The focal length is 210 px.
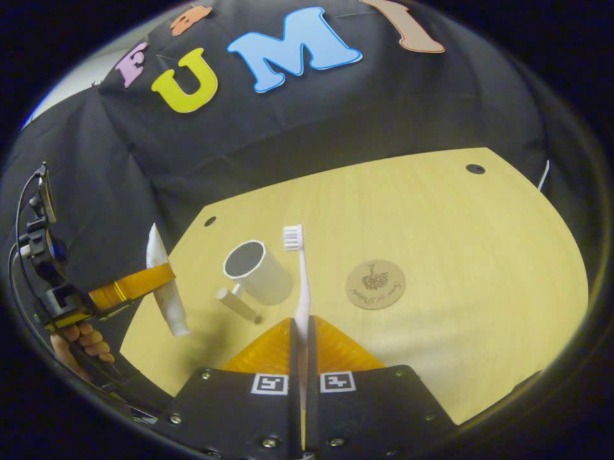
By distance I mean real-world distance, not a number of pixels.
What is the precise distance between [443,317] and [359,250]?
0.181 m

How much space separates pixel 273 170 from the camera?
73.2 centimetres

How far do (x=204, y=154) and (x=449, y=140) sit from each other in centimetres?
89.3

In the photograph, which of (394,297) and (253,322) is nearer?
(394,297)

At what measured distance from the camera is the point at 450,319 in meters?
0.179

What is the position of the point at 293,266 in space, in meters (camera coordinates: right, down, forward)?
(-0.022, 0.071, 0.351)

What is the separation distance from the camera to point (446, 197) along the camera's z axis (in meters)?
0.353

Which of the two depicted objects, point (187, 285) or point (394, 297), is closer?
point (394, 297)

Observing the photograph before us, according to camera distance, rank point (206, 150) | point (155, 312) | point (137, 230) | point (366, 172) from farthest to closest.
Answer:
1. point (137, 230)
2. point (206, 150)
3. point (366, 172)
4. point (155, 312)

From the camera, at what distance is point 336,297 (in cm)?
27.1

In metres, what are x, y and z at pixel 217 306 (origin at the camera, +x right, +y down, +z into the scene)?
(-0.163, 0.160, 0.329)

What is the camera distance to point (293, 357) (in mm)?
88

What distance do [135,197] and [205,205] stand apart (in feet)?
1.356

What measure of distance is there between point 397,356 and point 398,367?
0.500 ft

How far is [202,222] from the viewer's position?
2.381 ft

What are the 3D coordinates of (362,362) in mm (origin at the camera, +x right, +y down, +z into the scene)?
(29, 75, 80)

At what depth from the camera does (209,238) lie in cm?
58.2

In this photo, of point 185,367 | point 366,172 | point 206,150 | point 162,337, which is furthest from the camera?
point 206,150

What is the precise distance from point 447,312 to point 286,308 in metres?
0.222

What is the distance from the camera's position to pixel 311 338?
108 mm

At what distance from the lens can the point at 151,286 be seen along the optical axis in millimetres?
156

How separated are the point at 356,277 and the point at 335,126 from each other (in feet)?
1.628

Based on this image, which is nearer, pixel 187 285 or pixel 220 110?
pixel 187 285
